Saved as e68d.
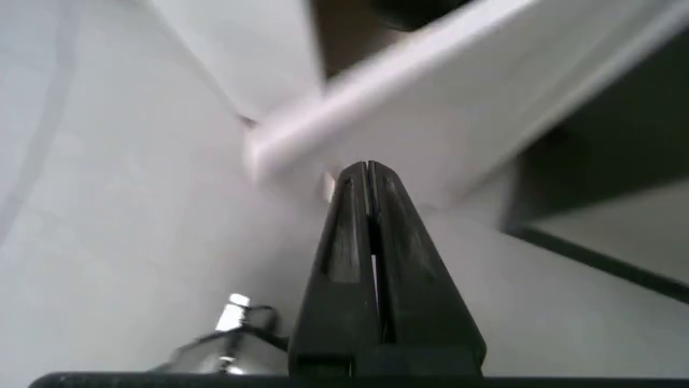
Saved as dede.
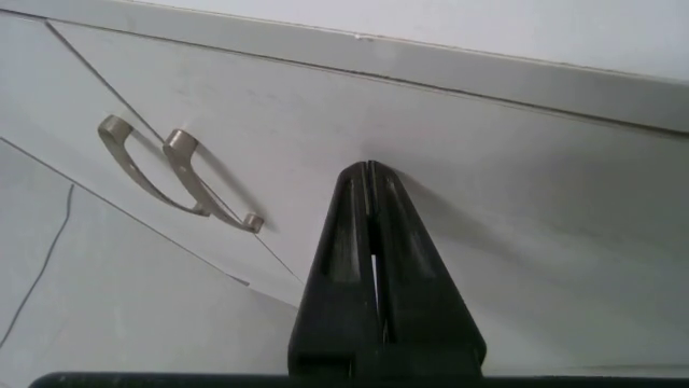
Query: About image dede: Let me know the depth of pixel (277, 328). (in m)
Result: 0.812
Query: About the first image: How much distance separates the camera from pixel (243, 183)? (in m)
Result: 0.932
